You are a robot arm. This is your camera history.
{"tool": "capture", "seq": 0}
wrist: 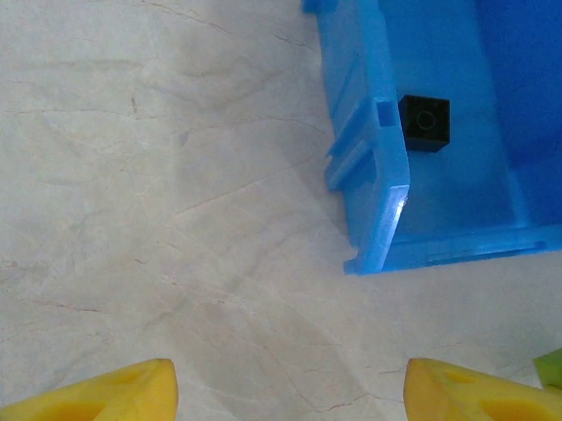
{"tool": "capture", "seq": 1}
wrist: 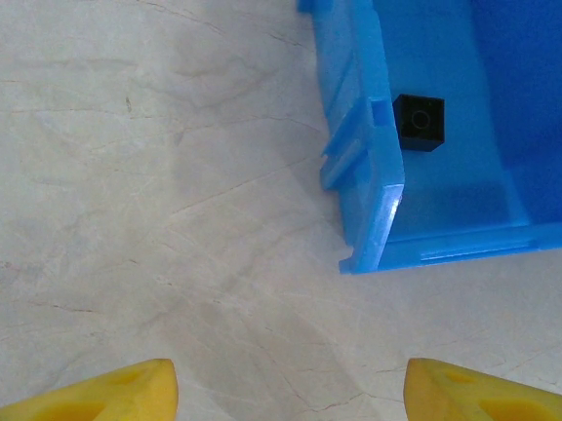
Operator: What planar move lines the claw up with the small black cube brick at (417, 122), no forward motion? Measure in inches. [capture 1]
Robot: Right by 3.5 inches, up by 1.1 inches
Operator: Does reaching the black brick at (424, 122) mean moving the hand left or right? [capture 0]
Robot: Right
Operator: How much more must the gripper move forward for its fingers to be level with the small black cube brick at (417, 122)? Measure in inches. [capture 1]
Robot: 7.9 inches
